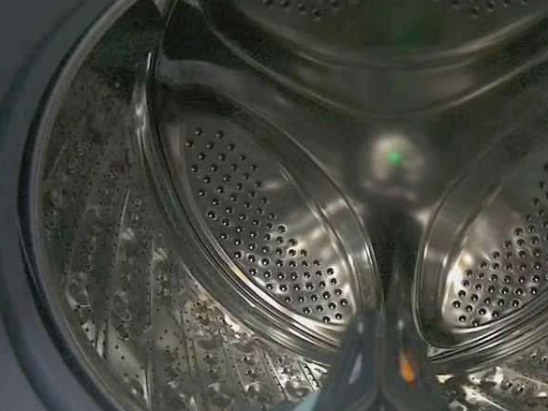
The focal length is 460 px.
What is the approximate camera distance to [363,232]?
41.7 cm

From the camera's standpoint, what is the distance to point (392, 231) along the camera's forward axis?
0.41 meters

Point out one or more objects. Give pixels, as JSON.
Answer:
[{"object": "steel drum", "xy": [244, 212]}]

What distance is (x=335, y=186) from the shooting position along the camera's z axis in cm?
41.5

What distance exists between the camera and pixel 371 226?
41.7 centimetres
